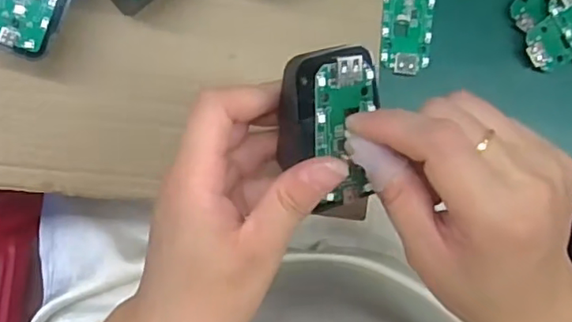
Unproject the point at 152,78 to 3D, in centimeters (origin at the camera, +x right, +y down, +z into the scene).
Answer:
(-8.1, -4.9, 33.1)

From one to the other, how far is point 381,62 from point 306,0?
59 millimetres

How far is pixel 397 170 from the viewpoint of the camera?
242 millimetres

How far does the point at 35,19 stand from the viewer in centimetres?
28.7

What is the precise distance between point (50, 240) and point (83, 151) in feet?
0.651

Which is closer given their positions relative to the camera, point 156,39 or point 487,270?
point 487,270

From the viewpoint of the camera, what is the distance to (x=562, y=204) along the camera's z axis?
9.33 inches

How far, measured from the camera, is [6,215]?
2.702 feet

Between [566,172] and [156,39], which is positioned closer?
[566,172]

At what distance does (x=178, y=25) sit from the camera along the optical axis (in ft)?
1.079

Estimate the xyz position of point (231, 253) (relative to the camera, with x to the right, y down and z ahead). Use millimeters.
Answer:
(-22, 36, 225)

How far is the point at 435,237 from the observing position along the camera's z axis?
24.3 centimetres

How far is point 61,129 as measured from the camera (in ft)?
1.065

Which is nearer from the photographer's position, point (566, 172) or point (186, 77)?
point (566, 172)

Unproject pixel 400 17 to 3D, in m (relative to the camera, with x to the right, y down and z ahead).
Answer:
(0.069, -0.088, 0.350)

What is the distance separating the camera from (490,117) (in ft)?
0.782

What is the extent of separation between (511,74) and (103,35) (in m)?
0.248

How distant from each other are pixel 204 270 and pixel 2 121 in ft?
0.584

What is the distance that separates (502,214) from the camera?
214 mm

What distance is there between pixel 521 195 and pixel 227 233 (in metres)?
0.109

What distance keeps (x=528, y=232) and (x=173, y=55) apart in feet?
0.689
